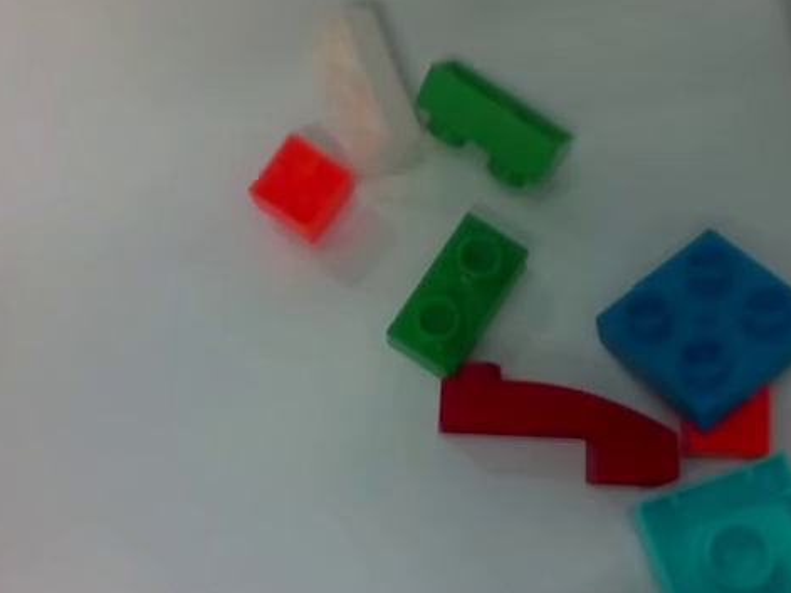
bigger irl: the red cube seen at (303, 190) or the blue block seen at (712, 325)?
the blue block
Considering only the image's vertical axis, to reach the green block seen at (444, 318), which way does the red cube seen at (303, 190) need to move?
down
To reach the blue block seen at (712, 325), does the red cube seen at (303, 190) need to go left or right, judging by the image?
right
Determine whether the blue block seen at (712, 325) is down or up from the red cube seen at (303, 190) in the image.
down
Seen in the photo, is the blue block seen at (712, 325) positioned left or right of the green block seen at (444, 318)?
right
